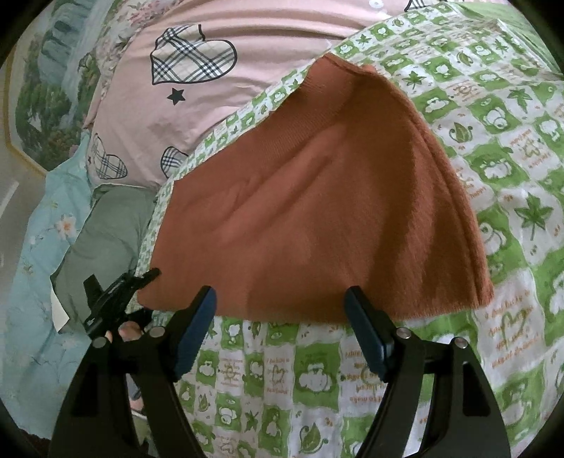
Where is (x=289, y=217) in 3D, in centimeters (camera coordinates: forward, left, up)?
(19.0, -0.9, 1.4)

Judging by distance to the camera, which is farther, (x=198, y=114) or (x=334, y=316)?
(x=198, y=114)

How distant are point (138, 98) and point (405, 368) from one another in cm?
63.0

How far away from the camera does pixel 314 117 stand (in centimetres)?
21.3

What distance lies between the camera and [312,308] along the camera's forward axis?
0.14m

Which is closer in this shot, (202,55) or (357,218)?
(357,218)

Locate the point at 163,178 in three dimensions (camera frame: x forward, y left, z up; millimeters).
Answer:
(611, 374, 175)

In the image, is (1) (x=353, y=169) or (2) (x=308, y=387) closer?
(2) (x=308, y=387)

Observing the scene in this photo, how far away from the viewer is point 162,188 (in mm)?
622

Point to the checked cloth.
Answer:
(494,140)

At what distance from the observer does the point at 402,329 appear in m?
0.07

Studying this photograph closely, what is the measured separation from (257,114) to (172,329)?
42.1cm

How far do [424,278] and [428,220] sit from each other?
0.109 feet

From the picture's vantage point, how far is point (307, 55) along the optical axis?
324mm

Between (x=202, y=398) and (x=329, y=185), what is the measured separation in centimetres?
27.2

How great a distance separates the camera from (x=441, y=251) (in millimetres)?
94

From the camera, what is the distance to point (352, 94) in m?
0.18

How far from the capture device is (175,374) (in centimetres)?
6.0
